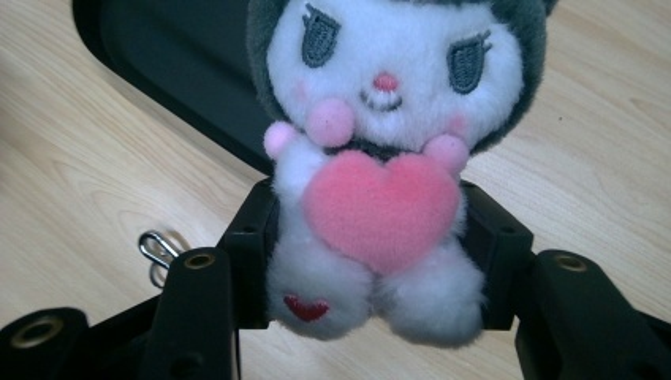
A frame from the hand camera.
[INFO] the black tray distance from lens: 11.2 inches
